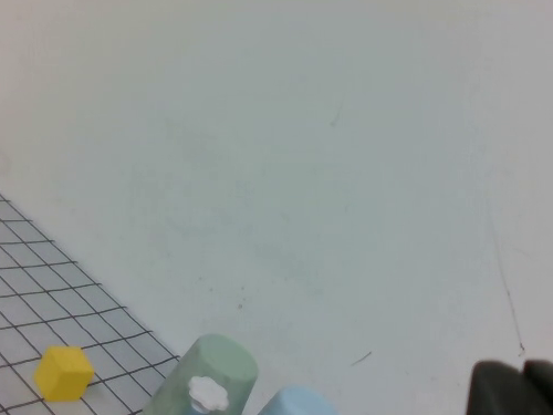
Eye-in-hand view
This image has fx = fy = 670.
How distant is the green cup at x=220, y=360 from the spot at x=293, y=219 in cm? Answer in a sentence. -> Going straight from the spot at x=293, y=219 to the green cup at x=220, y=360 covers 21.0 centimetres.
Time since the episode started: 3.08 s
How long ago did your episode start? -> 3.08 s ago
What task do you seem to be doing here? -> It looks like moving or sorting simple coloured objects, though the exact goal isn't clear.
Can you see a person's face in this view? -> No, there isn't one.
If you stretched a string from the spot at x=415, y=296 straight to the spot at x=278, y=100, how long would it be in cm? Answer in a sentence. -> The direct distance between the spot at x=415, y=296 and the spot at x=278, y=100 works out to 22.4 centimetres.
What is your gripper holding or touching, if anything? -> Nothing that can be seen.
